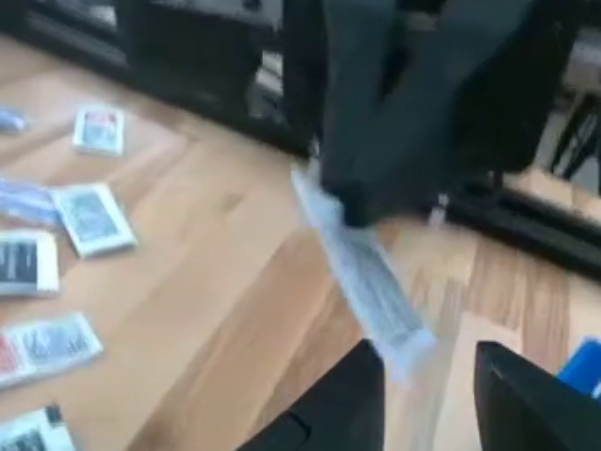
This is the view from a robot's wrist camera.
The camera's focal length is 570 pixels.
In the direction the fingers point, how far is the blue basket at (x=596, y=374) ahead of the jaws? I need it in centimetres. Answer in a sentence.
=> The forward offset of the blue basket at (x=596, y=374) from the gripper's fingertips along the gripper's axis is 18.9 cm.
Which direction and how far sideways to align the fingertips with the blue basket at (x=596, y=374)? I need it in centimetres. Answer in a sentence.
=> The lateral offset of the blue basket at (x=596, y=374) from the gripper fingertips is 11.5 cm to the right.
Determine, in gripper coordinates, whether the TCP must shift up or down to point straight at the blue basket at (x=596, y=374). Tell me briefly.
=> The gripper should go down.
